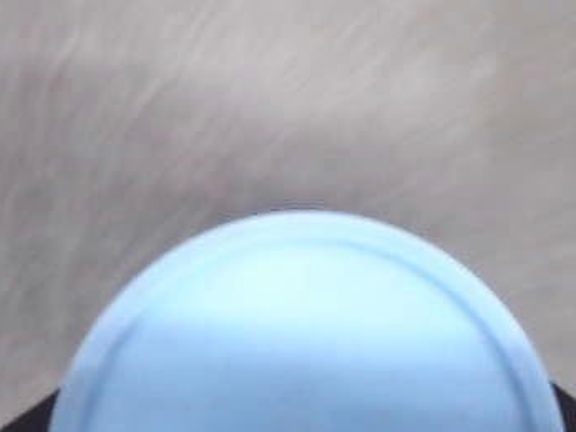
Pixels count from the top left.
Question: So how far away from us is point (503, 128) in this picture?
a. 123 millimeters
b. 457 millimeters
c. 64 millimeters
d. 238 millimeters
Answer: d.

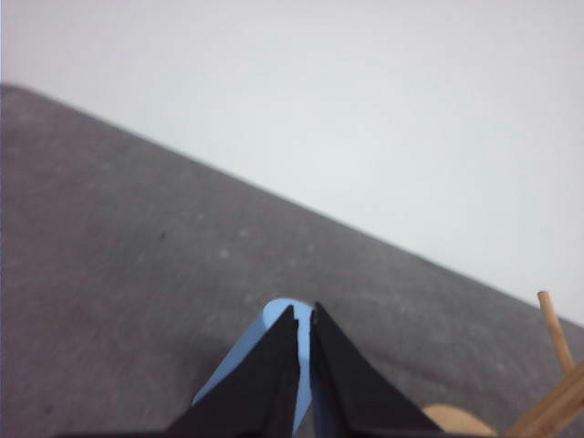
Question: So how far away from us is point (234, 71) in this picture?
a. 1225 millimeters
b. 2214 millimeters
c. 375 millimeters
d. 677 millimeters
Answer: d.

